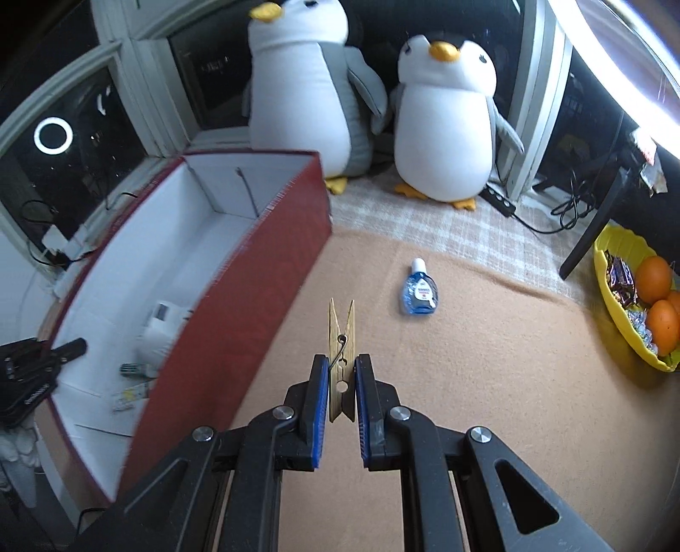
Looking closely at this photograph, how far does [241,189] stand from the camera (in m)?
0.270

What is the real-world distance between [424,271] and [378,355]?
89 mm

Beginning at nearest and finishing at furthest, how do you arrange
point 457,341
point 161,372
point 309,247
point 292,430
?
point 292,430, point 161,372, point 457,341, point 309,247

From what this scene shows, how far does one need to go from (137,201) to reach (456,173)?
1.150 feet

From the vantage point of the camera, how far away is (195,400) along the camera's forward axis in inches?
5.45

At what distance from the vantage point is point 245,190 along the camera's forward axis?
27.0 centimetres

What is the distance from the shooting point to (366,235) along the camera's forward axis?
10.98 inches

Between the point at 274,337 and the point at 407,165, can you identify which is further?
the point at 407,165

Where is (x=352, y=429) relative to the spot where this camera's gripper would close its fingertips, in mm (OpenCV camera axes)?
(7, 67, 55)

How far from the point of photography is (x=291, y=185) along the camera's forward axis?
17.6 cm

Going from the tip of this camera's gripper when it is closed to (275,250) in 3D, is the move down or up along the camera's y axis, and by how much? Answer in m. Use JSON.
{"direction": "up", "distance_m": 0.069}

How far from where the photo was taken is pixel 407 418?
7.2 cm

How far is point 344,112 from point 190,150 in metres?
0.450

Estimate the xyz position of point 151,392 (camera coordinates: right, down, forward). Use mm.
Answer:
(-99, 51, 104)

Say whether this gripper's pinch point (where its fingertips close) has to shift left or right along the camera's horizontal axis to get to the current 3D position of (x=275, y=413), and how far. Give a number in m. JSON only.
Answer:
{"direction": "left", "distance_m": 0.022}

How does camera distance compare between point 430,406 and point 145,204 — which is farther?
point 145,204

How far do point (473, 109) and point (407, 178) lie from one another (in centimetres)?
12.1

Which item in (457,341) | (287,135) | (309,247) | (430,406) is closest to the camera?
(430,406)

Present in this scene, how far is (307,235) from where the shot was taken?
0.737 ft

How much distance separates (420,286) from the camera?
0.223 metres

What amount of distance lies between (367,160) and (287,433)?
0.327 m

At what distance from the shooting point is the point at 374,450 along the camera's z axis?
0.062 meters

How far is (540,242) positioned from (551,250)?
1.8 cm

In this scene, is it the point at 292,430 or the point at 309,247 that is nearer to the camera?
the point at 292,430

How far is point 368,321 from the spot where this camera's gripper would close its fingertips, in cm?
10.3

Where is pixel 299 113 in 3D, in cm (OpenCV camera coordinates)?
(-4.7, -20.5, 24.2)

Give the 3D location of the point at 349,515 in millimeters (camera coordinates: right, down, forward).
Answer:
(6, 167, 147)
